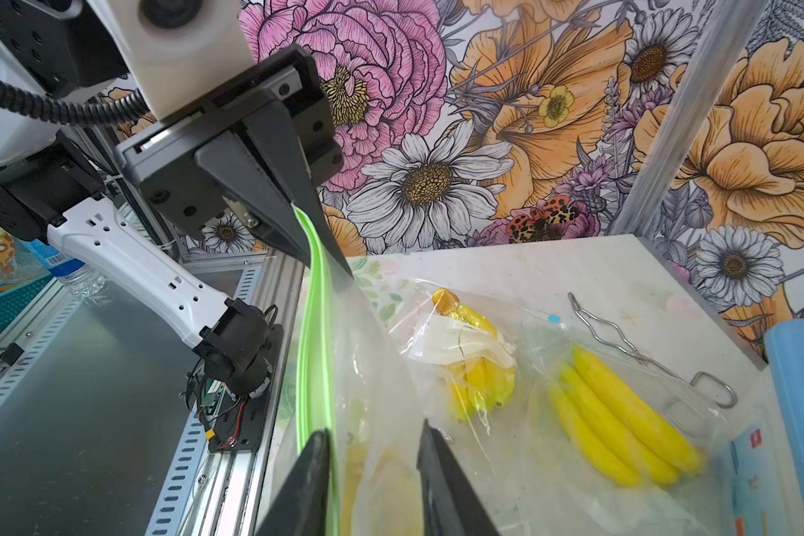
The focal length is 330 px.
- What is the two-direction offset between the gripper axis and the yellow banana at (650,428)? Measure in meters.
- It's 0.300 meters right and 0.232 meters down in the gripper's frame.
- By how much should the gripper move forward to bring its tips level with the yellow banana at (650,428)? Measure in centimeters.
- 18.4 centimeters ahead.
